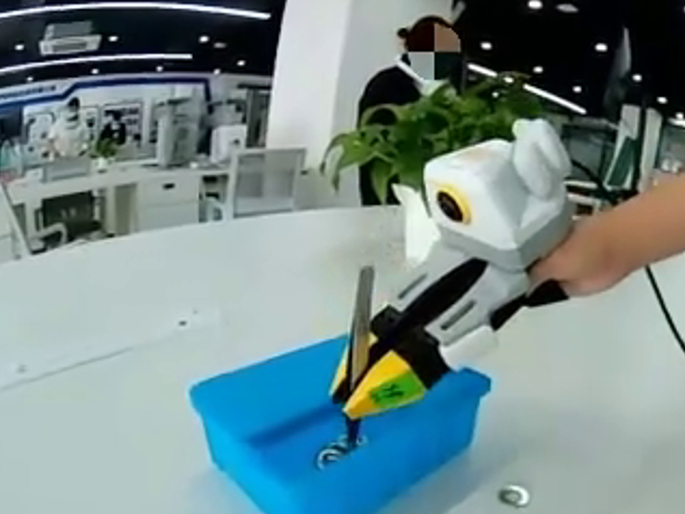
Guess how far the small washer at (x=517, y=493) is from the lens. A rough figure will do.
9 inches.
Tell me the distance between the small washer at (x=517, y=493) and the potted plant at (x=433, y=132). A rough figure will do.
22 inches.
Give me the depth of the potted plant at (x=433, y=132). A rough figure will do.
27 inches.
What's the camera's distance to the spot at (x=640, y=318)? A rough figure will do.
22 inches.
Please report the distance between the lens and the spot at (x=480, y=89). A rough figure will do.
28 inches.
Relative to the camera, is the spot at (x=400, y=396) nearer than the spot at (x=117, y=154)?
Yes.
